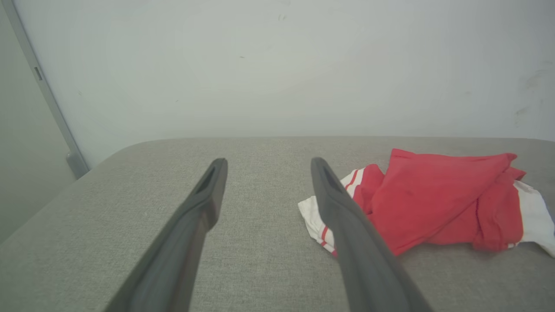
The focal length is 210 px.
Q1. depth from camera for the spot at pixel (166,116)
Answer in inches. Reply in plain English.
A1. The photo places the spot at pixel (166,116) at a depth of 26.0 inches.

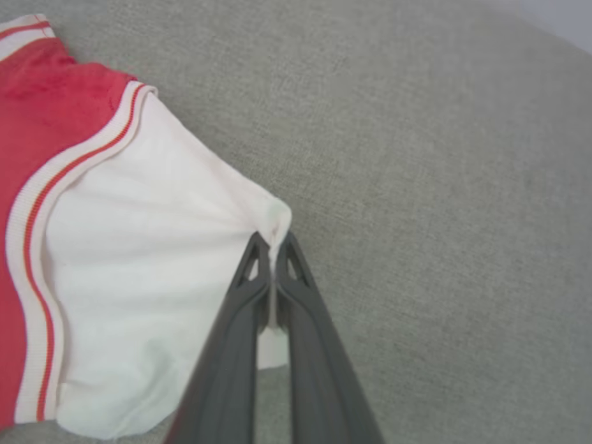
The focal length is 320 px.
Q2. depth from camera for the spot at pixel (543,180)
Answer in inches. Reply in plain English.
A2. The photo places the spot at pixel (543,180) at a depth of 8.1 inches.

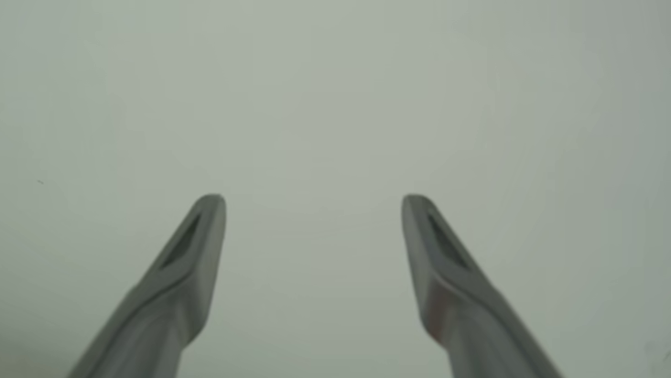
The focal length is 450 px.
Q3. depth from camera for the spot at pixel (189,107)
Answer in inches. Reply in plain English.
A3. The photo places the spot at pixel (189,107) at a depth of 22.4 inches.

